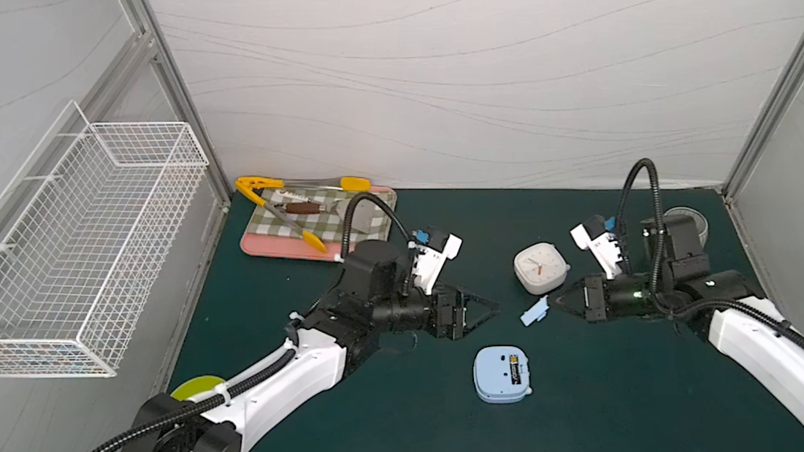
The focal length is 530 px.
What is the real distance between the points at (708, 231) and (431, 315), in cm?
65.7
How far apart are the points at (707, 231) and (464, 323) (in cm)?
62.1
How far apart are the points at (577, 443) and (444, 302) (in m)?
0.367
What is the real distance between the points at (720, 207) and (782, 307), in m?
0.261
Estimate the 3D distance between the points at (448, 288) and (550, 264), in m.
0.327
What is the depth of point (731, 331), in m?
0.568
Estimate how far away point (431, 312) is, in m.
0.731
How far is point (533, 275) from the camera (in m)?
1.050
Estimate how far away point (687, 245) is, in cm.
66.3
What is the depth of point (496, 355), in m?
0.929
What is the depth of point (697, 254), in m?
0.655
